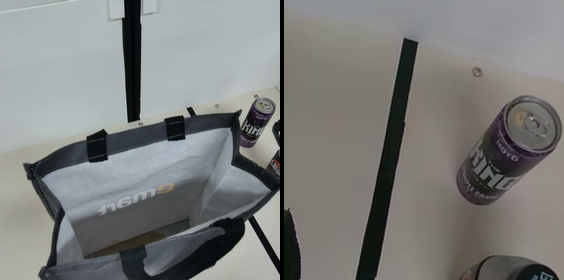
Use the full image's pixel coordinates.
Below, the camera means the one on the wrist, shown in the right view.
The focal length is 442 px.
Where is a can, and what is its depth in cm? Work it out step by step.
Pixel: (503, 155)
Opposite edges: (486, 130), (528, 172)
Size in the image = √((528 - 486)² + (172 - 130)²) = 59 px
Real size ≈ 5.4 cm
Depth = focal length × real size / size in the image = 442 × 5.4 / 59 = 40.5 cm
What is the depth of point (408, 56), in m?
0.538
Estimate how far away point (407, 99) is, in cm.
51.9
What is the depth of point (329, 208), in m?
0.452
